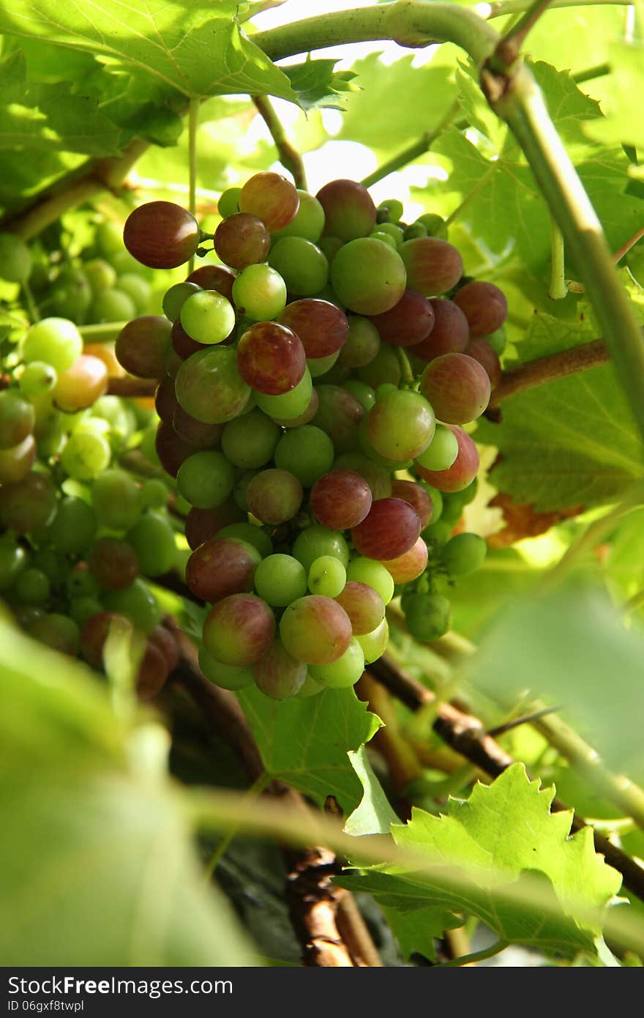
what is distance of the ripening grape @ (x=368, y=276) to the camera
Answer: I'd estimate 37.1 cm.
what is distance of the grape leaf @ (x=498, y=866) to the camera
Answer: I'd estimate 38.5 cm.
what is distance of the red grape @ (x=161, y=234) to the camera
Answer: I'd estimate 37.8 cm.
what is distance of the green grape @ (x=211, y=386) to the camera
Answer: I'd estimate 35.5 cm.
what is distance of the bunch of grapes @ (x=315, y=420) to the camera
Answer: I'd estimate 37.7 cm.
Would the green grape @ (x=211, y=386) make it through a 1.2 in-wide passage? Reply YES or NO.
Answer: YES.
